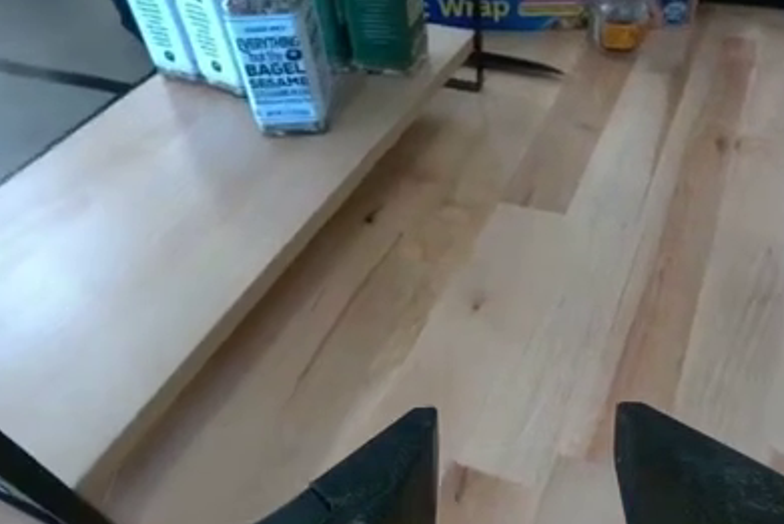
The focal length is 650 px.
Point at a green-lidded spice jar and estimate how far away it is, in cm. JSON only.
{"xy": [373, 5], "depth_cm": 39.6}
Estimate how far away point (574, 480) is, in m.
0.28
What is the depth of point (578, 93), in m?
0.49
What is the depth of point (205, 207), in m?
0.35
